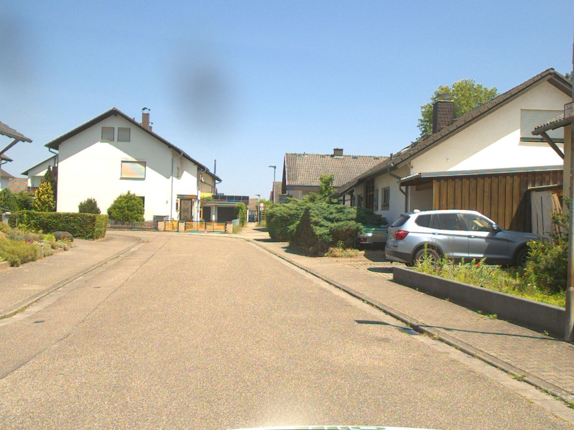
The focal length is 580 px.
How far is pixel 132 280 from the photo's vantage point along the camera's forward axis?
13.7 meters

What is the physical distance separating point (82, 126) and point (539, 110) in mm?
36812

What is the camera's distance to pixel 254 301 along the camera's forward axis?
10.4 metres

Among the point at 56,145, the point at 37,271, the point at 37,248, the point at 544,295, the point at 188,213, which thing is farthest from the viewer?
the point at 188,213

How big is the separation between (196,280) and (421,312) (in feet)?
19.2

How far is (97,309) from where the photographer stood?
9406 mm

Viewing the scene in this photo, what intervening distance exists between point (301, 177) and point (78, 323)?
44003 millimetres

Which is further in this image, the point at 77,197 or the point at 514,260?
the point at 77,197

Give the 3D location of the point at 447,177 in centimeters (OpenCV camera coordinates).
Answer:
(527, -116, 1878)

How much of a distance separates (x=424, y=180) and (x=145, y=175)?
33949mm

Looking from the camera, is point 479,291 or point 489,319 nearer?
point 489,319

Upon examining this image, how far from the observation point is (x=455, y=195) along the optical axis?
18812 millimetres

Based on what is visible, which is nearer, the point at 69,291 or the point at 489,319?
the point at 489,319

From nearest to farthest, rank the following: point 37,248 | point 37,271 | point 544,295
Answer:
point 544,295
point 37,271
point 37,248

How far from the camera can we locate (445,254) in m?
15.5

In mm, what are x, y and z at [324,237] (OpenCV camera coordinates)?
(1428, 783, 21688)

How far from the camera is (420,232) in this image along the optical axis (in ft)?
51.3

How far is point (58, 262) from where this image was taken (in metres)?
17.4

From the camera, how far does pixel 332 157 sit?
5575 centimetres

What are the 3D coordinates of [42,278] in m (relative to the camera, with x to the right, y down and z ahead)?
(-5.66, 1.40, 13.66)

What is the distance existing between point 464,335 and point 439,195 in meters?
11.7

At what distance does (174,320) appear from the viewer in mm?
8405

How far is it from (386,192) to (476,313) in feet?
61.3
